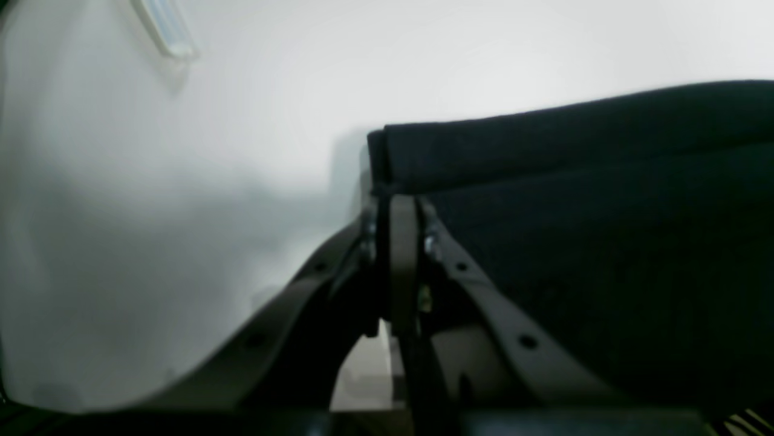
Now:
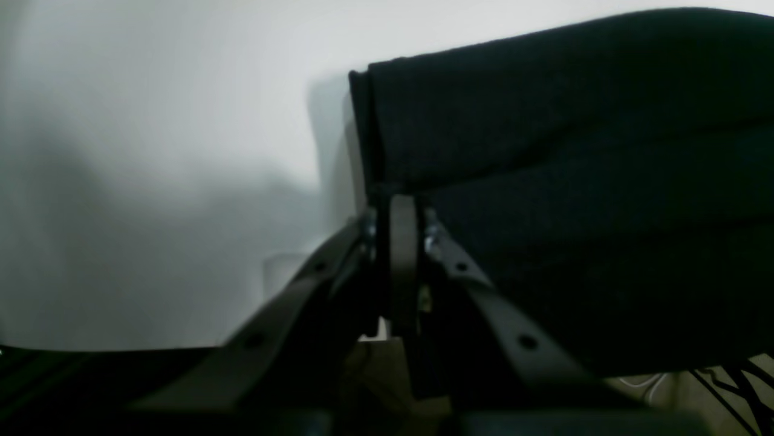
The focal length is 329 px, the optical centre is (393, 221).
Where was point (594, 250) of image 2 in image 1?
[575, 328]
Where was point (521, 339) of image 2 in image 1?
on the gripper
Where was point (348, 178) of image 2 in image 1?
hidden
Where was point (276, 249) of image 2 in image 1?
hidden
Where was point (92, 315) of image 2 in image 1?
[96, 373]
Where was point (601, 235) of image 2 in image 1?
[581, 315]
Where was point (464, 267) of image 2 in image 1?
on the gripper
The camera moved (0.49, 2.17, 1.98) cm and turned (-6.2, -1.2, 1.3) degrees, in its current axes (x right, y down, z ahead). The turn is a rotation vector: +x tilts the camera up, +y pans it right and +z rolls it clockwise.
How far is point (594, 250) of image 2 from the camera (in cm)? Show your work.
In image 1: (575, 328)
Lens distortion: small
Without the rotation = (575, 328) rotated by (6.2, 1.2, -1.3) degrees = (581, 287)
Disparity in y = 287 - 250 = 37 px
Pixels from centre = 287 - 221 = 66 px
Depth = (focal length * move down - pixels from centre * move ahead) / disparity = (329 * 2.17 - 66 * 1.98) / 37 = (713.93 - 130.68) / 37 = 583.25 / 37 = 15.8 cm
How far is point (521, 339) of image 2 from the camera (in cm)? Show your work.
In image 1: it moves with the camera, so can't triangulate
Depth by eye ≈ 6.3 cm
